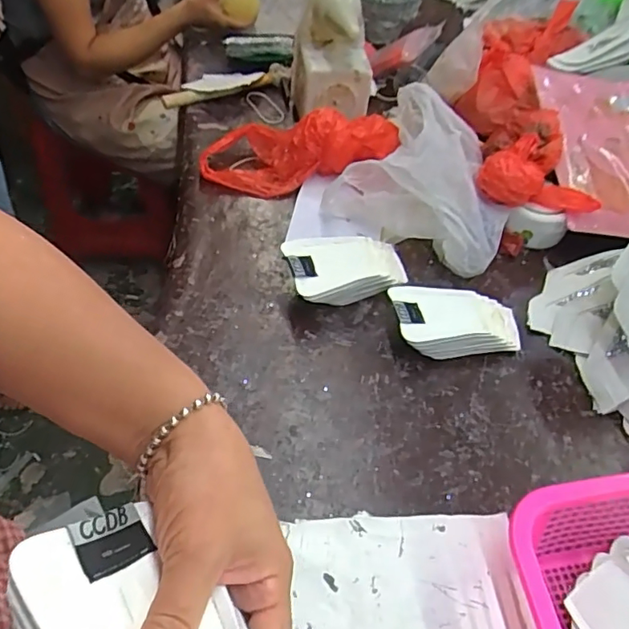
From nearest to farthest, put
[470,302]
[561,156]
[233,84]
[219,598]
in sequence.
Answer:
1. [219,598]
2. [470,302]
3. [561,156]
4. [233,84]

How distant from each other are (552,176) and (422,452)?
1.419ft

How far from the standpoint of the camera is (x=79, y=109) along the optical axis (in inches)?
45.69

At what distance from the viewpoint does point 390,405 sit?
23.38 inches

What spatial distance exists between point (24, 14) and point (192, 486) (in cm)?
119.2

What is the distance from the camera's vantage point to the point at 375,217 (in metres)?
0.730

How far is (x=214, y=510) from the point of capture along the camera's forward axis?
0.809 feet

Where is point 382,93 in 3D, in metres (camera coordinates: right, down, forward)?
(0.125, -0.409, 0.999)

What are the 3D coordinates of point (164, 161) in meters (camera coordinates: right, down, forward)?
(-0.346, -0.352, 1.243)

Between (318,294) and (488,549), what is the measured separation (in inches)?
12.52

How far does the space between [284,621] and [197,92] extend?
2.935ft

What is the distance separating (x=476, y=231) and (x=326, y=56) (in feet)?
1.214

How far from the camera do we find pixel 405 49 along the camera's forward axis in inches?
36.77

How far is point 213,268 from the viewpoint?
70.4 cm

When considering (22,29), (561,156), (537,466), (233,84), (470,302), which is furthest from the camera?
(22,29)

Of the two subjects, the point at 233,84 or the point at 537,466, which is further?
the point at 233,84

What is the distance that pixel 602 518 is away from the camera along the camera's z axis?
18.82 inches

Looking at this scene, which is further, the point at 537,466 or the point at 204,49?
the point at 204,49

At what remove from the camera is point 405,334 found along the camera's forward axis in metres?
0.598

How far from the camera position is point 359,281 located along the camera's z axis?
0.650m

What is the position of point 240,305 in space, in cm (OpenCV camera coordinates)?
(-9.2, -1.1, 66.7)

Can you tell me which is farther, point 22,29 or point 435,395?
point 22,29

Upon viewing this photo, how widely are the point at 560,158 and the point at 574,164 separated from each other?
0.137 ft
